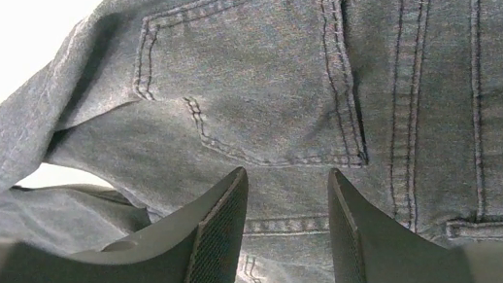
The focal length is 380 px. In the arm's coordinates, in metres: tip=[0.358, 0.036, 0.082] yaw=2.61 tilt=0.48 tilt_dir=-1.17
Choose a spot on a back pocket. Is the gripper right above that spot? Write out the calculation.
Back pocket: pixel (253, 54)
Spot straight below the gripper: (338, 98)
Error right in the image ≈ -0.048 m
Error up in the image ≈ 0.016 m
Image right, in the arm's axes = (cos(yaw), sin(yaw)) = (cos(2.61), sin(2.61)) = (-0.862, 0.507)
Image up, in the arm's axes = (-sin(yaw), cos(yaw)) = (-0.507, -0.862)
Move = error right × image right + error up × image up = -0.048 × (-0.862, 0.507) + 0.016 × (-0.507, -0.862) = (0.033, -0.038) m
New position = tip + move = (0.358, 0.036) + (0.033, -0.038) = (0.391, -0.002) m
Length of the move = √(0.033² + (-0.038)²) = 0.050 m
Lined up (within 0.02 m)? 0.050 ≥ 0.02, so no
